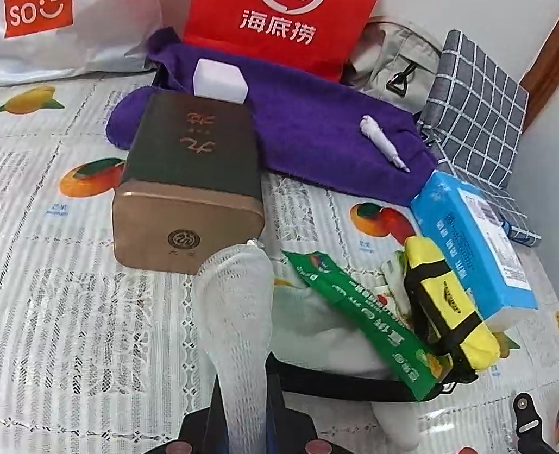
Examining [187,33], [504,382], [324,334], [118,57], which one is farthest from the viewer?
[187,33]

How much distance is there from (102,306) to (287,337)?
0.108 metres

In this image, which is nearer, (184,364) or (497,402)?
(184,364)

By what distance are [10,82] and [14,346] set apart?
1.141 ft

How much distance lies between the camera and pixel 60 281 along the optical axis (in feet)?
0.545

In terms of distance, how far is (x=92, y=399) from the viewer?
130 millimetres

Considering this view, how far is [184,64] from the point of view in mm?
382

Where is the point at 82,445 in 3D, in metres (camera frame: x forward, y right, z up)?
(0.113, -0.094, -0.100)

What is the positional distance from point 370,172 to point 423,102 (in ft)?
0.871

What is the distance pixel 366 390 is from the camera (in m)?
0.169

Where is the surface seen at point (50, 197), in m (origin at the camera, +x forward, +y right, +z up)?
(0.204, -0.164, 0.030)

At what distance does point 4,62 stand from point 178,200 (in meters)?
0.349

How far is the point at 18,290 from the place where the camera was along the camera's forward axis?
0.496 feet

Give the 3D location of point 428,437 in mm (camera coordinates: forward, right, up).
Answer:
(181, 109, -137)

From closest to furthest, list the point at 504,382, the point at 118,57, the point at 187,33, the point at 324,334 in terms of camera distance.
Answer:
the point at 324,334, the point at 504,382, the point at 118,57, the point at 187,33

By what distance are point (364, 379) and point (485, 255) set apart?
17.2 centimetres

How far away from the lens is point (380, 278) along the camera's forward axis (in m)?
0.265

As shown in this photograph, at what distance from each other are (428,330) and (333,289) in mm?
72

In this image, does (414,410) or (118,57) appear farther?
(118,57)

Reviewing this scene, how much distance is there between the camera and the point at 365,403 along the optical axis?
184mm

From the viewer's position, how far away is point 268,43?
0.403 metres

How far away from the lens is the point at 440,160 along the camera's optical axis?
426 mm

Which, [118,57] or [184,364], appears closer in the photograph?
[184,364]
